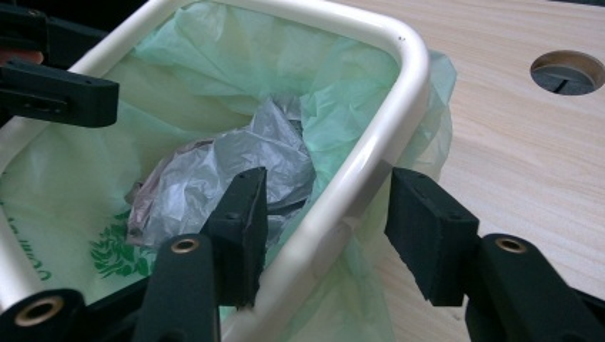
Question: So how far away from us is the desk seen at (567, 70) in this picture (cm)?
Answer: Approx. 25.7 cm

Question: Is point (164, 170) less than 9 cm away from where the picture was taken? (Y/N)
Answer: N

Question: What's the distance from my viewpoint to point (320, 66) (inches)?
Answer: Approx. 6.3 in

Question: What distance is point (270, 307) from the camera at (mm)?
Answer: Approx. 72 mm

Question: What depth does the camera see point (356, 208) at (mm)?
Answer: Approx. 86 mm

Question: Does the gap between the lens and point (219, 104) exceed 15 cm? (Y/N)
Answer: Y

